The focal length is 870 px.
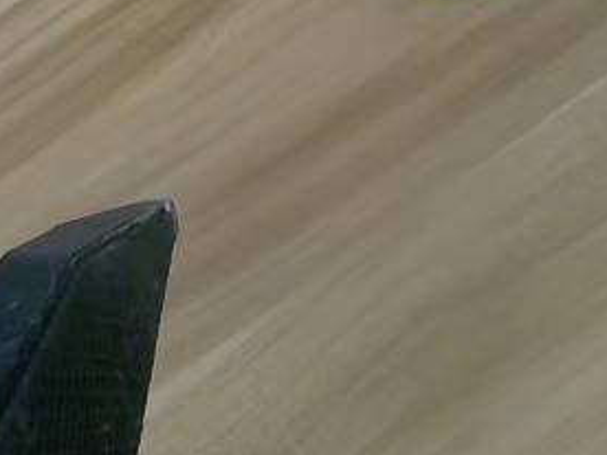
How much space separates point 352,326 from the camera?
0.24 m

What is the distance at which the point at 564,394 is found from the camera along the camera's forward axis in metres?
0.22

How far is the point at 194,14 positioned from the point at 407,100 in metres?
0.08

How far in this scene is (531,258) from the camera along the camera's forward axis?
0.757 feet

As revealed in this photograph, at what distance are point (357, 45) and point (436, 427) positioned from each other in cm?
11.4

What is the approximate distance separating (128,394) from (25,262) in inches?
0.66

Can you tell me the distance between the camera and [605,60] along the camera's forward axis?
0.779ft

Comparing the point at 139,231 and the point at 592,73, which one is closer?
the point at 139,231

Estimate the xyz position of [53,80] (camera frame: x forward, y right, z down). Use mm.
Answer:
(293, -82, -49)

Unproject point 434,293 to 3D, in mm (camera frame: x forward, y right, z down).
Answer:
(237, 36, 18)

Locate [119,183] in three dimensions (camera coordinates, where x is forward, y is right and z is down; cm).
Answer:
(27.5, -5.7, -1.4)

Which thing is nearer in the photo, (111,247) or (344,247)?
(111,247)

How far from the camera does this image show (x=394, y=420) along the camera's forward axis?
232 mm

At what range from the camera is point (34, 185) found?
28.6 cm

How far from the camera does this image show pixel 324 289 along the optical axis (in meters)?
0.25

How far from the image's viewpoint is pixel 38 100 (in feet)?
0.96

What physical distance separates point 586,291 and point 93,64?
0.17 m

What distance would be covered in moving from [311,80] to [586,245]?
0.314ft

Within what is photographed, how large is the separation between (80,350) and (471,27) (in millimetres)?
202

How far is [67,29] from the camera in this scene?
29.7 centimetres

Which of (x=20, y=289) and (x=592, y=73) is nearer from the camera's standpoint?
(x=20, y=289)
